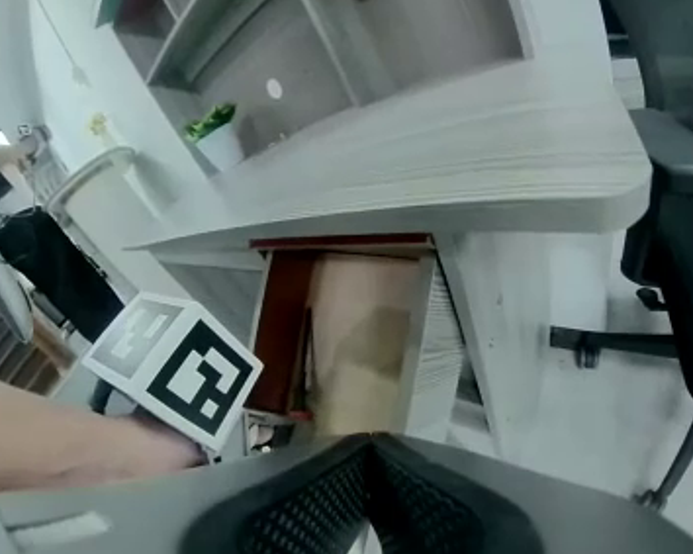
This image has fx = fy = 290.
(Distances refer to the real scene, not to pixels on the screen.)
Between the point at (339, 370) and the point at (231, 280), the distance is 31 inches.
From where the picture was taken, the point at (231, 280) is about 39 inches away.
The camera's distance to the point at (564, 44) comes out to 12 inches.
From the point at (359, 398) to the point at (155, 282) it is 56 inches.
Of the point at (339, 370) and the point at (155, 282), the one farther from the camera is the point at (155, 282).
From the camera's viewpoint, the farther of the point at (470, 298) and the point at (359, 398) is the point at (359, 398).
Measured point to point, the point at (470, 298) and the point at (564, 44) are 17 inches apart.
